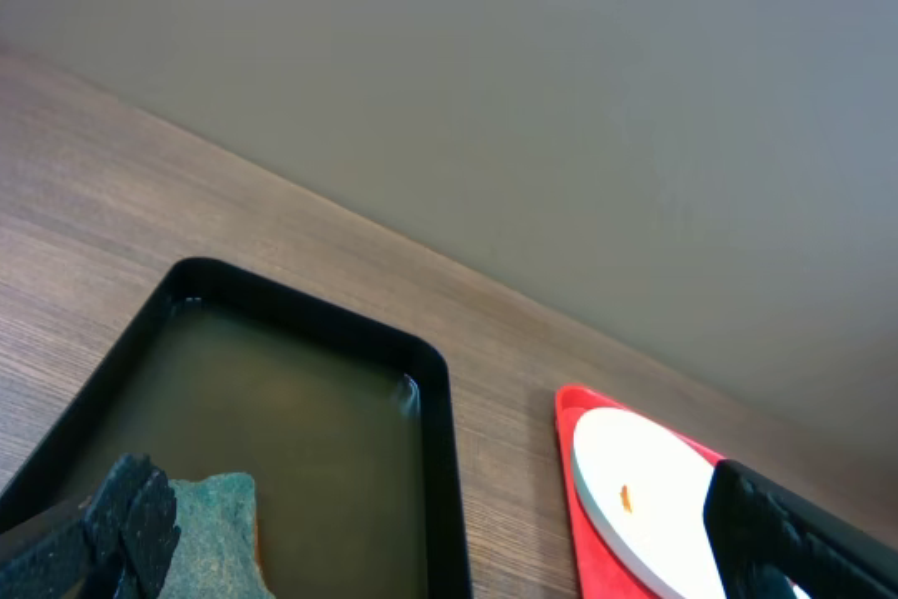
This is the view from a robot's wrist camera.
Q: remaining gripper advance to the sponge at pixel (213, 524)?
A: 8.3 cm
Q: can u tell if the sponge at pixel (213, 524) is left or right of gripper
A: left
Q: What's the vertical misalignment between the gripper heading and the sponge at pixel (213, 524), seen in the wrist cam?
A: down 10.3 cm
